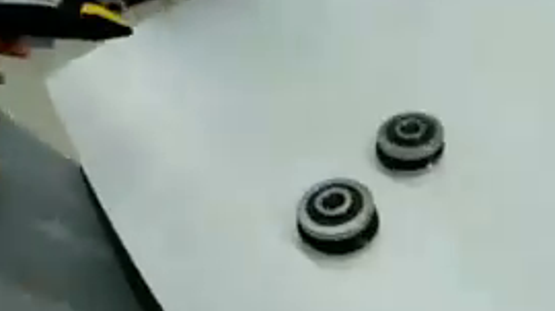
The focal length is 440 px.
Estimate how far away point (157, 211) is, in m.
0.37
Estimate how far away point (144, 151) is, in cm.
47.4
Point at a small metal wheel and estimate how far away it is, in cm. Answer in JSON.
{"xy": [338, 211], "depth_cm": 31.1}
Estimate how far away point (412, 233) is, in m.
0.30
